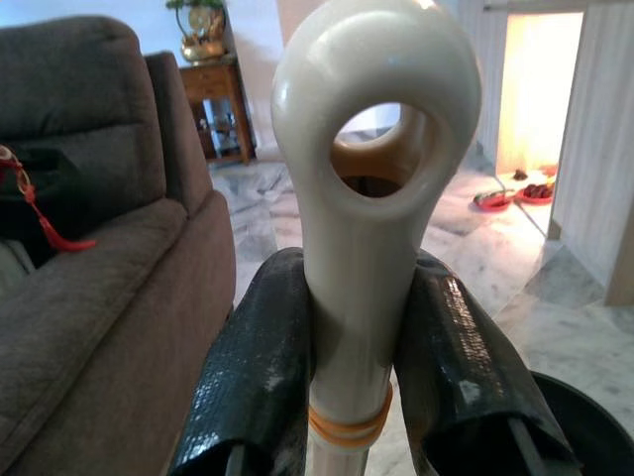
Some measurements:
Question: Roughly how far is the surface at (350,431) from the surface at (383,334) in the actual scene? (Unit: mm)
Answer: 38 millimetres

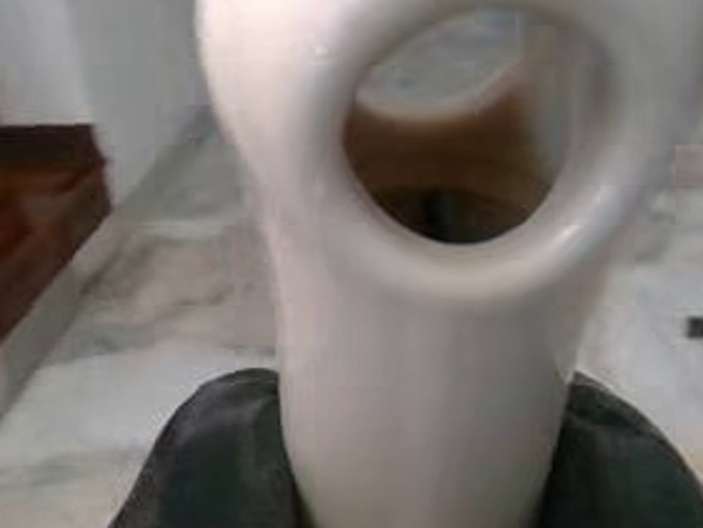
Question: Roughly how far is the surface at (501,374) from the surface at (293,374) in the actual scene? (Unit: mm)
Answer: 15 millimetres

